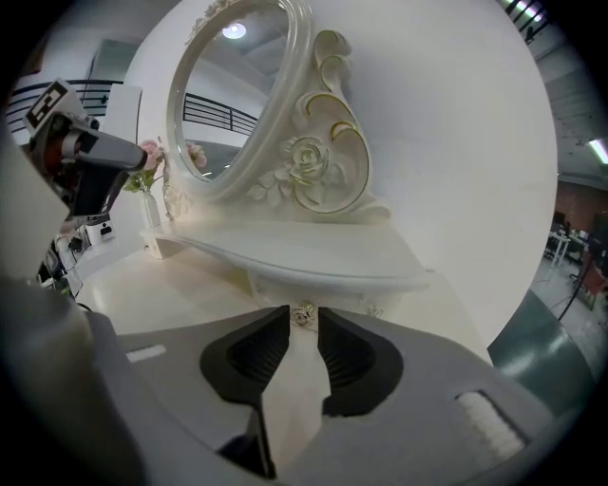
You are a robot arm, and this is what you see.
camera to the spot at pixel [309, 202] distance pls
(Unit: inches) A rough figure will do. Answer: 8 inches
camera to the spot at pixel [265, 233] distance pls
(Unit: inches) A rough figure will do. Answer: 8 inches
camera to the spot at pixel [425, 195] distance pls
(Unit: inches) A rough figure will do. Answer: 7 inches
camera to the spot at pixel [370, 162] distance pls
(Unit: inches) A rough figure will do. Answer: 6 inches
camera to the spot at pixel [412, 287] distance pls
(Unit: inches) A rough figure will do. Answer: 4 inches
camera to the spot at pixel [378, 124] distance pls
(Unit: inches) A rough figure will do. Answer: 7 inches
